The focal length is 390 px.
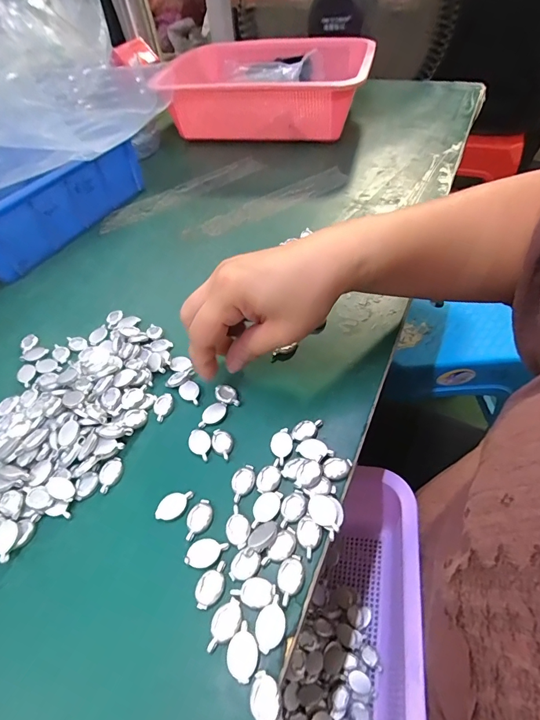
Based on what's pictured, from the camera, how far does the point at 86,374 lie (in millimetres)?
293

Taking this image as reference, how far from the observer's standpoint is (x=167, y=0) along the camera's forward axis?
1.573 meters

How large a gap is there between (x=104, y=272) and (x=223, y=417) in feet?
0.738

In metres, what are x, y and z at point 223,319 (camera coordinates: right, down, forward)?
(-0.028, -0.025, 0.243)

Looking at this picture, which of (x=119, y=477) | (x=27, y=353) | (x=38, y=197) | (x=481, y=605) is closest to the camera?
(x=481, y=605)

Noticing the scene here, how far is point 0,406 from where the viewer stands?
295mm

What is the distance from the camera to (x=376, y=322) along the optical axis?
327mm

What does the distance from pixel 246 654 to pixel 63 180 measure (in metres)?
0.444

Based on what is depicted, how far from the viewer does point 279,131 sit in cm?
54.5

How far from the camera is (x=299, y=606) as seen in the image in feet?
0.651

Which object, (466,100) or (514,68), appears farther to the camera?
(514,68)

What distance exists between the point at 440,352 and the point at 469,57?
911mm

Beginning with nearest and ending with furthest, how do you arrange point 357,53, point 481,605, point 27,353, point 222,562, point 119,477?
point 481,605 < point 222,562 < point 119,477 < point 27,353 < point 357,53

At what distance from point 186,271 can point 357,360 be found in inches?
7.72

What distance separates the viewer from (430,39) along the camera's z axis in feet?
2.344

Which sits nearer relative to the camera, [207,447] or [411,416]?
[207,447]

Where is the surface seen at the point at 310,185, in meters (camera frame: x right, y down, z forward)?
(0.050, -0.213, 0.479)

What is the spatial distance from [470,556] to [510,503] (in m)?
0.036

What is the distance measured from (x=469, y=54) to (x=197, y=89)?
35.45 inches

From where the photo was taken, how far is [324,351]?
312 millimetres

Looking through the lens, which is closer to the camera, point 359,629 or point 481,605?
point 481,605

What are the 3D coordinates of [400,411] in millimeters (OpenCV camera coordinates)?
(171, 67, 514)

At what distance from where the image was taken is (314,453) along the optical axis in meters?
0.248
